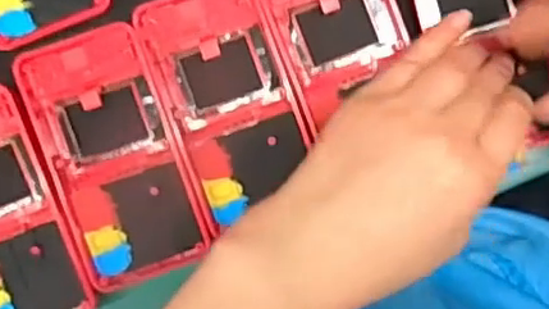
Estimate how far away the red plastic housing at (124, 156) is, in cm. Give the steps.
Opposite edges: (67, 38), (161, 273)
Real size ≈ 12.6 cm
Size in the image = √((161 − 67)² + (273 − 38)²) = 253 px
Focal length ≈ 760 px
Distance = focal length × real size ÷ size in the image = 760 × 12.6 ÷ 253 = 37.8 cm
